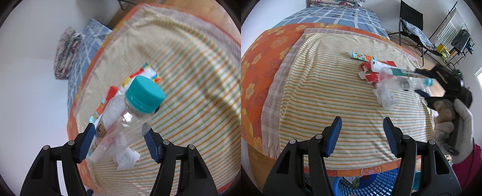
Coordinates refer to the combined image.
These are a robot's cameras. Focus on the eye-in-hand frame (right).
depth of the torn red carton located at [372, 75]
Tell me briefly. Close to 24.3 centimetres.
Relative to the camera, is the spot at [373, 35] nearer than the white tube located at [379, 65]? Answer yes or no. no
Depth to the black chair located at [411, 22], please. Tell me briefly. 96.1 centimetres.
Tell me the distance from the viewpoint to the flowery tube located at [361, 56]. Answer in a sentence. I'd say 29.3 centimetres.
